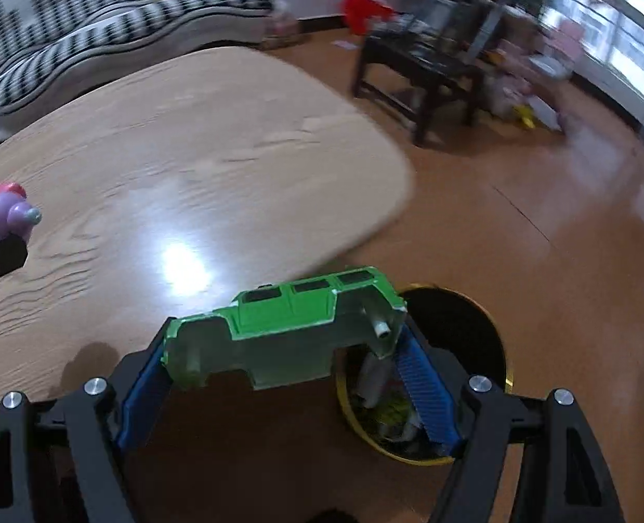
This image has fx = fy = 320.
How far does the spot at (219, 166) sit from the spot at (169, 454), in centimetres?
55 cm
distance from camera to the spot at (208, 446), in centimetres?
About 51 cm from the camera.
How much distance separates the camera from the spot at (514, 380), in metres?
I'd estimate 0.59 m.
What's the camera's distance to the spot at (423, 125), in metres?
It's roughly 0.96 m from the lens.
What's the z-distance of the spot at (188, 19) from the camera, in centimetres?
71 cm from the camera.
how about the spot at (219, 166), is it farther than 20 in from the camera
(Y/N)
N.
